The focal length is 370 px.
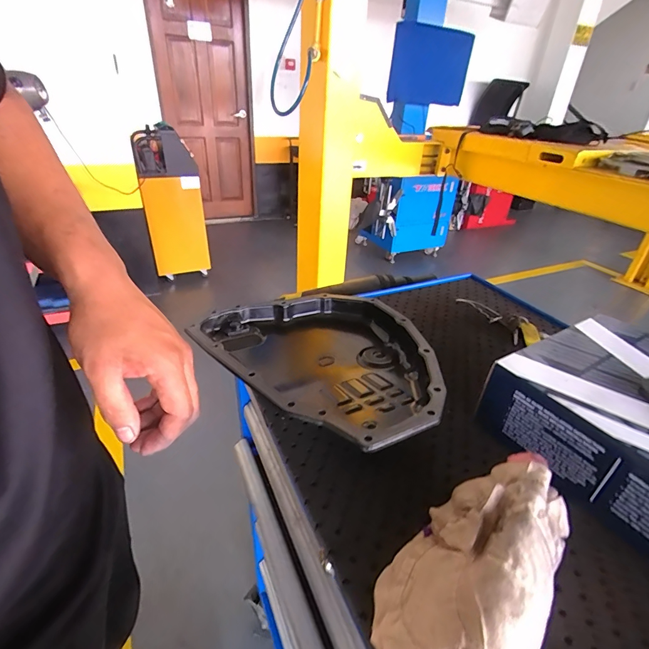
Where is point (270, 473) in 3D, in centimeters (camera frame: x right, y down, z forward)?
(-7.0, 19.5, 48.7)

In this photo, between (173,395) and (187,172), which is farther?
(187,172)

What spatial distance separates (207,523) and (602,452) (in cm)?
127.0

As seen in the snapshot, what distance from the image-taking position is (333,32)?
122.5 cm

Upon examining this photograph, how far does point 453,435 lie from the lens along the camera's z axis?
14.76 inches

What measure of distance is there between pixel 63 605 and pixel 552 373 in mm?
494

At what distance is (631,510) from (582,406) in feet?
0.26

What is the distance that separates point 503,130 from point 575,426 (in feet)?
4.92

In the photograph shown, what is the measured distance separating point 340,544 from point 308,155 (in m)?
1.46

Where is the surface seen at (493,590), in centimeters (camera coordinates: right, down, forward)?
(9.6, 15.1, 21.2)

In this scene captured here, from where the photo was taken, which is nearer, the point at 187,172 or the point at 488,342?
the point at 488,342

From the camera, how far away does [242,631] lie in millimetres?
1054

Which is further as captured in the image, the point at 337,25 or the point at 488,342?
the point at 337,25

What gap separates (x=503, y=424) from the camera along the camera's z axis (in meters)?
0.36

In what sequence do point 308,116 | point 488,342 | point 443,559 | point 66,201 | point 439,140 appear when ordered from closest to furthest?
point 443,559 → point 66,201 → point 488,342 → point 308,116 → point 439,140

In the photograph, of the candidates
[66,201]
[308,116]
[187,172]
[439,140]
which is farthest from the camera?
[187,172]

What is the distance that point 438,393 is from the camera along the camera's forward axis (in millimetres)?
354

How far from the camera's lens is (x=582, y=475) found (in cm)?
30.2

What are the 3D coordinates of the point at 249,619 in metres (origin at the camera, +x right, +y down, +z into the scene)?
(-0.216, 0.850, 1.078)

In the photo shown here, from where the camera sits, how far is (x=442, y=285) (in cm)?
67.6

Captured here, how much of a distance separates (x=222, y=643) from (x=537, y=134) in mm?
1932

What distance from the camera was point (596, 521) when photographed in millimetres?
299

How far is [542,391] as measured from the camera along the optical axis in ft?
1.04
